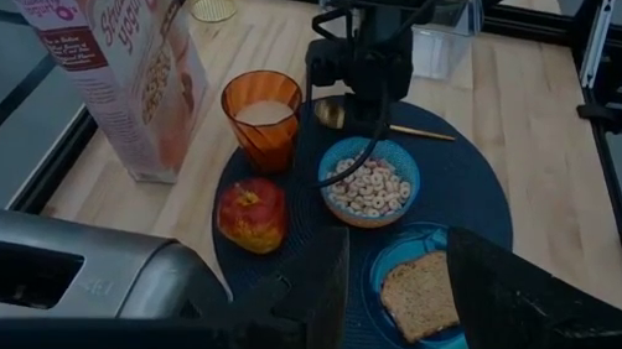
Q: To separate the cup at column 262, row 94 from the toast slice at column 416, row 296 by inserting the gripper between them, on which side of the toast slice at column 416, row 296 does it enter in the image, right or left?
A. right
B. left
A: B
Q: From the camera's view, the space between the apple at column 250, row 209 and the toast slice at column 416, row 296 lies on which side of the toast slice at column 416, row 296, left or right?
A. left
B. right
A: A
